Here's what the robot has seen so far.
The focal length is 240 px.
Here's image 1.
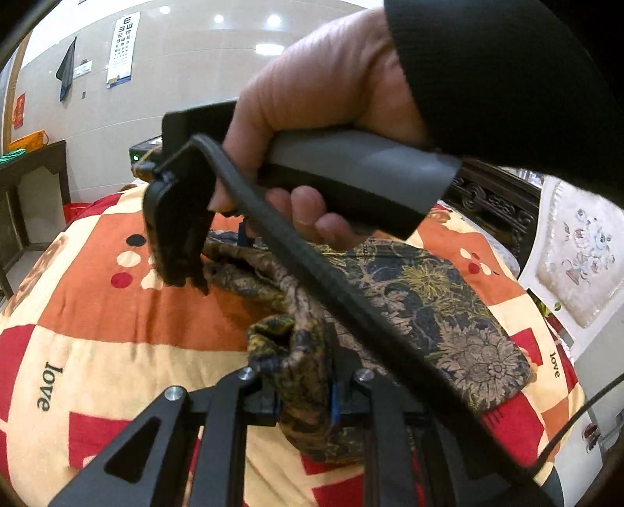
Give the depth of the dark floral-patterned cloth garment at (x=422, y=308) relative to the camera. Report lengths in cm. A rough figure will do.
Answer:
approximately 28cm
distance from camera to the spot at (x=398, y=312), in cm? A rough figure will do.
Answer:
approximately 27cm
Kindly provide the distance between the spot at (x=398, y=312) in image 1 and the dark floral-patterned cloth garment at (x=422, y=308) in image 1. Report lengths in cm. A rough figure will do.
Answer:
approximately 4cm
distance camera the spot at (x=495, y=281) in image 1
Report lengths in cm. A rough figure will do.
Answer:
approximately 39cm
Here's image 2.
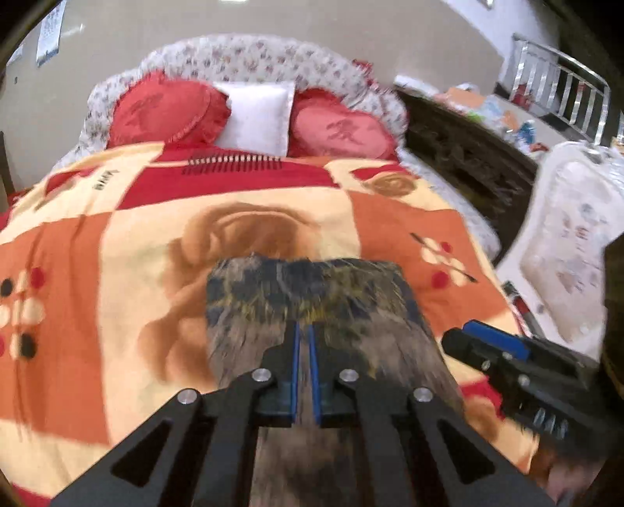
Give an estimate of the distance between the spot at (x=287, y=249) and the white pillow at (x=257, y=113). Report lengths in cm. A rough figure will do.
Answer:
approximately 58cm
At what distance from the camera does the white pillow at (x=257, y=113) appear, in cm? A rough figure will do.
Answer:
approximately 60cm
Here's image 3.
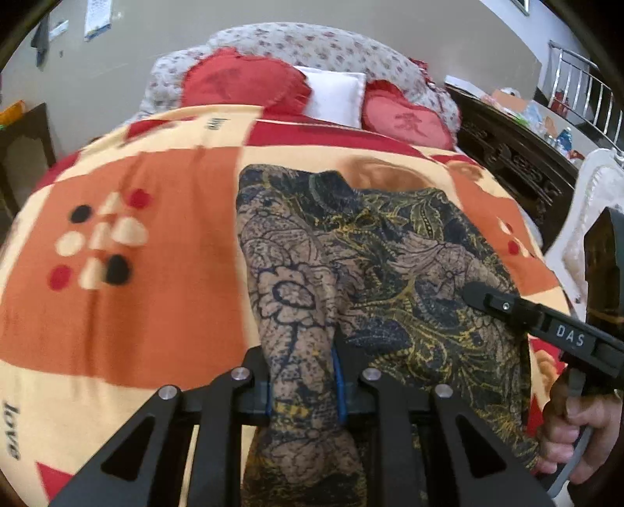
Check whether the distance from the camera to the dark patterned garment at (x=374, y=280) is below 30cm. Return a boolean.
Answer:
true
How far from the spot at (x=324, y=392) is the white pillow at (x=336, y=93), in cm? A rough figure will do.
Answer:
approximately 80cm
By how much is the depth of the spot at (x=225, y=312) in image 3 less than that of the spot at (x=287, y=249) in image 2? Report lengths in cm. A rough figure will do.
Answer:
7cm
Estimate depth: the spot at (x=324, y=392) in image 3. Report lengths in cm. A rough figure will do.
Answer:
approximately 7cm
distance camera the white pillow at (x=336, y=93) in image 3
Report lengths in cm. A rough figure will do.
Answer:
approximately 61cm
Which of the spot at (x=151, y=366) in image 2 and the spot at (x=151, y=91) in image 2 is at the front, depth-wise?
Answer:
the spot at (x=151, y=366) in image 2
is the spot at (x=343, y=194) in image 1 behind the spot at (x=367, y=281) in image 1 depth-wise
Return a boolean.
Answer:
false
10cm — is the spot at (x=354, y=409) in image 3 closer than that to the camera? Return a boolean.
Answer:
true
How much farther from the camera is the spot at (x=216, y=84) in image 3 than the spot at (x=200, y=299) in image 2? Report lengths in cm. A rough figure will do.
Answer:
29cm
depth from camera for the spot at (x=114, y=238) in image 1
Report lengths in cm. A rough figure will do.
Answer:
approximately 29cm
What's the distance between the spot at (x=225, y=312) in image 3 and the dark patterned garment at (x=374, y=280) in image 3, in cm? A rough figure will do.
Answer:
approximately 11cm
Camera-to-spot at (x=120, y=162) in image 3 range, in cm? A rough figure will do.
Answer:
approximately 22cm
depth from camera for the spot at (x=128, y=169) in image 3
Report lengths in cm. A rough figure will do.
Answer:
approximately 21cm
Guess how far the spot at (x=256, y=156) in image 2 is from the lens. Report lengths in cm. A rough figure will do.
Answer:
approximately 39cm
